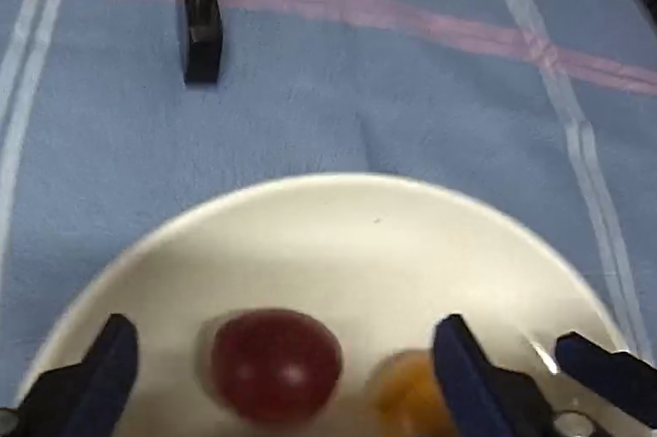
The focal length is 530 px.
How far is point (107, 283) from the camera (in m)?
0.154
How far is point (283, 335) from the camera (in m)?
0.149
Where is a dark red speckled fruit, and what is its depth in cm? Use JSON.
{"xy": [276, 360], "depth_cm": 14.4}
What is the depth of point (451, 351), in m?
0.103
